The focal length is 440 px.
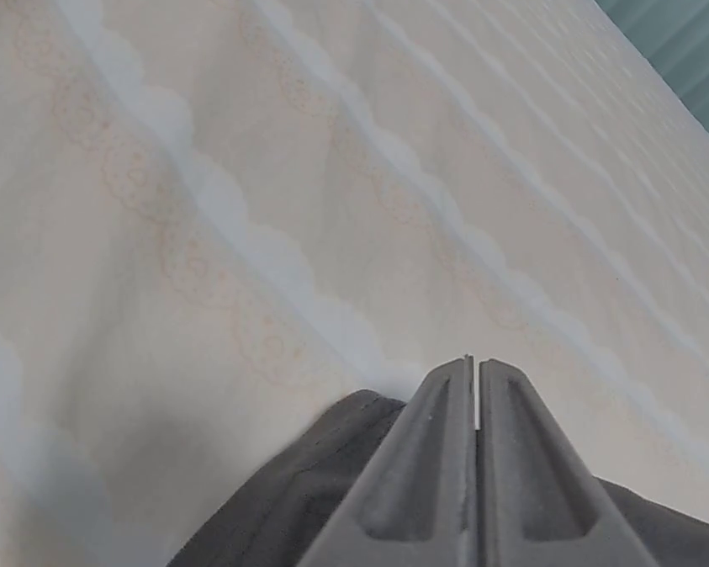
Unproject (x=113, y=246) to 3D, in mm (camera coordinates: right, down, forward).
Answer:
(-62, -6, 111)

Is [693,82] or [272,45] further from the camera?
[693,82]

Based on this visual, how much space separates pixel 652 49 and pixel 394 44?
138.7cm

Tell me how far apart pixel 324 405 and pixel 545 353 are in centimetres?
9.9

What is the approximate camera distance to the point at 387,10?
22.8cm

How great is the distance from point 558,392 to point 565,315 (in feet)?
0.14

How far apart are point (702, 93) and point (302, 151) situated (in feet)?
5.08

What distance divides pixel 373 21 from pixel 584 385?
0.22m

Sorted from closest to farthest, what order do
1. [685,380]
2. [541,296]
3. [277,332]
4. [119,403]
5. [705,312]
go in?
[119,403], [277,332], [541,296], [685,380], [705,312]

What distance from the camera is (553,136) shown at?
26.9cm

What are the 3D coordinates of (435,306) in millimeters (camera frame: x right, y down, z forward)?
(28, 9, 157)

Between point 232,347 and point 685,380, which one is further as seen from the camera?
point 685,380

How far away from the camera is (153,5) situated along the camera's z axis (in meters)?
0.14

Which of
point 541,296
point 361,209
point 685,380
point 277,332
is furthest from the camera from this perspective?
point 685,380

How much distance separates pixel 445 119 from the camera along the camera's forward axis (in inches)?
8.21

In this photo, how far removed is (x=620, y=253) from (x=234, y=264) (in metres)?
0.23

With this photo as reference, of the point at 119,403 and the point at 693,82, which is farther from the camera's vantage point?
the point at 693,82

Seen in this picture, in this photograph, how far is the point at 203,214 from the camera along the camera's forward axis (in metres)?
0.13

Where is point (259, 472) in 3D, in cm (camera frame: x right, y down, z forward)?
(-2.4, 4.7, 11.2)

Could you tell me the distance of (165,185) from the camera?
0.406 feet

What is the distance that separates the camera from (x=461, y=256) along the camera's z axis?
17.4cm

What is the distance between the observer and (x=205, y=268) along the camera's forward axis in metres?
0.12

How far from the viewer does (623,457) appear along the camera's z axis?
0.17m
